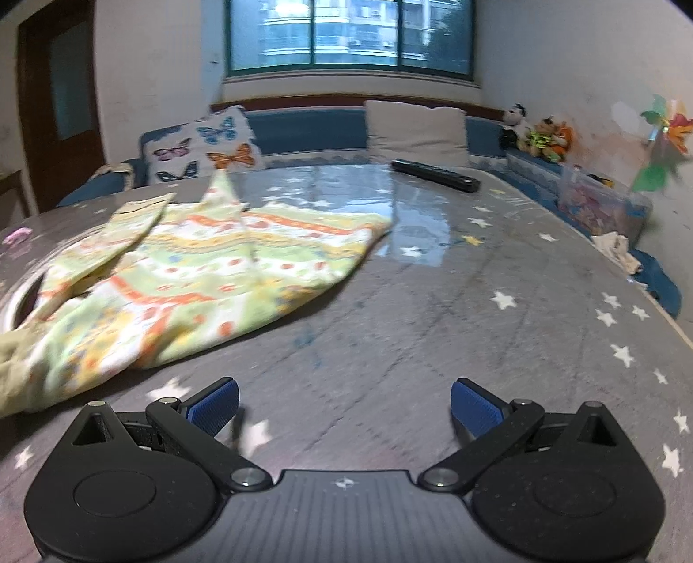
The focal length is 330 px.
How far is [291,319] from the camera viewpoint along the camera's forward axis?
0.682 ft

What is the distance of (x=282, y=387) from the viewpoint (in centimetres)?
16.2

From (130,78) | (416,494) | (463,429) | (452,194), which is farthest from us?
(130,78)

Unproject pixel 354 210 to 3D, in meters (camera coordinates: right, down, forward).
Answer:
(0.009, -0.084, 0.379)

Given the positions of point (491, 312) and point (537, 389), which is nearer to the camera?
point (537, 389)

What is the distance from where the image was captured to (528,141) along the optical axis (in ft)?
5.42

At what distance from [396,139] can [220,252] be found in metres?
1.66

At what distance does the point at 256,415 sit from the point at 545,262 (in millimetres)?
294

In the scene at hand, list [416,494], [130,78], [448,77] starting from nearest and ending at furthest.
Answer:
[416,494], [130,78], [448,77]

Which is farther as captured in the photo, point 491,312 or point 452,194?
point 452,194

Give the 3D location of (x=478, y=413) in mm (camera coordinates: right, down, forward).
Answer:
(47, 46, 102)

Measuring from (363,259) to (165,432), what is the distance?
225mm

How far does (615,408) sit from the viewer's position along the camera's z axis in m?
0.14

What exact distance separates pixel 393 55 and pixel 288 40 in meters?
0.87

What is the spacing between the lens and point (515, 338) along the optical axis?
0.19 m

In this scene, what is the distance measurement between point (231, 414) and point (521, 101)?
97.60 inches

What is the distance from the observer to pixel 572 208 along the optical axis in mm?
1216

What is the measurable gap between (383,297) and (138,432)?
0.602 ft

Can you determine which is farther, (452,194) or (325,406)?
(452,194)

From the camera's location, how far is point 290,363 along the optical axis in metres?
0.18

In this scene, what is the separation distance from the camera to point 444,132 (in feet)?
5.50

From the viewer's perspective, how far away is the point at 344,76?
85.23 inches

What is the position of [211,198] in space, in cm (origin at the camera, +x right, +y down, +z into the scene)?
(-14.5, -9.1, 32.4)
